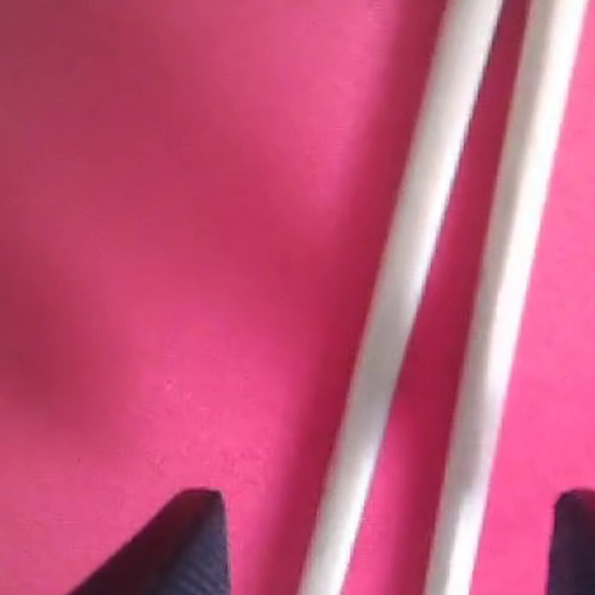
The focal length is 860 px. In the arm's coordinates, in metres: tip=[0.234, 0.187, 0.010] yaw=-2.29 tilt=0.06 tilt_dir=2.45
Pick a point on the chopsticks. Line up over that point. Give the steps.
Chopsticks: pixel (503, 275)
Where the gripper would land: (393, 481)
Error right in the image ≈ 0.015 m
Error up in the image ≈ 0.034 m
Image right, in the arm's axes = (cos(yaw), sin(yaw)) = (cos(-2.29), sin(-2.29)) = (-0.659, -0.752)
Image up, in the arm's axes = (-sin(yaw), cos(yaw)) = (0.752, -0.659)
Move = error right · image right + error up · image up = 0.015 · (-0.659, -0.752) + 0.034 · (0.752, -0.659) = (0.016, -0.034) m
Goal = tip + move = (0.234, 0.187) + (0.016, -0.034) = (0.250, 0.153) m
Distance to move = √(0.016² + (-0.034)²) = 0.038 m
Lined up before moving (within 0.02 m)? 0.038 ≥ 0.02, so no
